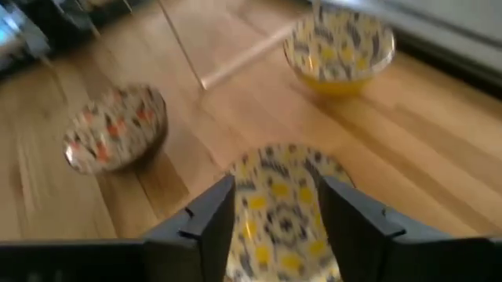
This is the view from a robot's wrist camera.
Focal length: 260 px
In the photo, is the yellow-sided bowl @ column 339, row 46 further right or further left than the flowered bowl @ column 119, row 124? right
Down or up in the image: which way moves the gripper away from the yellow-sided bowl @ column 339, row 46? down
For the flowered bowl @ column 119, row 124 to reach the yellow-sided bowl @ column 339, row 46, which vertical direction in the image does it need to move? up
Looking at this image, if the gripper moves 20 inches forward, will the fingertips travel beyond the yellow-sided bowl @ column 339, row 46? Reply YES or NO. YES
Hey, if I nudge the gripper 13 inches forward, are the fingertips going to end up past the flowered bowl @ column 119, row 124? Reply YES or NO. YES
